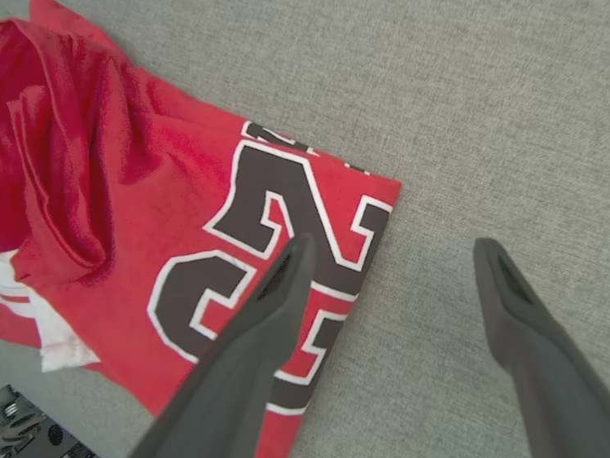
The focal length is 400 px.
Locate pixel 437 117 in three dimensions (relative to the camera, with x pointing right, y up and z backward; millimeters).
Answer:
(55, 47, -160)

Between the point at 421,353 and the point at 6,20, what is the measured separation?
0.703 ft

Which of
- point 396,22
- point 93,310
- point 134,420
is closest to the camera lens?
point 396,22

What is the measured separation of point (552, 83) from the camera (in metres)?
0.142

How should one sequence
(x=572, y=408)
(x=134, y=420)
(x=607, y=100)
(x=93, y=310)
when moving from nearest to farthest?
(x=572, y=408) < (x=607, y=100) < (x=93, y=310) < (x=134, y=420)

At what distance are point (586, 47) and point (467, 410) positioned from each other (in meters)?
0.152

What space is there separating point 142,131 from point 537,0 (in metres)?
0.181

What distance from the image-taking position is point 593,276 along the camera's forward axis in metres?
0.134

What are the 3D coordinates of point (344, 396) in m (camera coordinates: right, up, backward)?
(0.017, -0.073, -0.178)

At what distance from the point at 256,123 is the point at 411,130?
7.4 cm

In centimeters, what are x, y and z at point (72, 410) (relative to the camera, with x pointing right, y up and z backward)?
(-13.4, -10.6, -26.2)

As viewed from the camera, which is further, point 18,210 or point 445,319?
point 18,210

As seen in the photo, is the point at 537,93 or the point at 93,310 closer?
the point at 537,93

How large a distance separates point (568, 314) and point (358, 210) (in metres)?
0.089

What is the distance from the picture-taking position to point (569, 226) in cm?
13.8

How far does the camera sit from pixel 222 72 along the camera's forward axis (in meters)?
0.203

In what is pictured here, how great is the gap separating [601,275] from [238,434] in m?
0.138

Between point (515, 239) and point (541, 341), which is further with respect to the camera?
point (515, 239)

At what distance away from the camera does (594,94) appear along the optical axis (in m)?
0.135

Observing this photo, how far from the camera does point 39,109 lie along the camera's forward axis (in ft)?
0.589

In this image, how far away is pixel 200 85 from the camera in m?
0.209

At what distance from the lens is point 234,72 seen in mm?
201

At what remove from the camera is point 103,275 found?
0.189 m
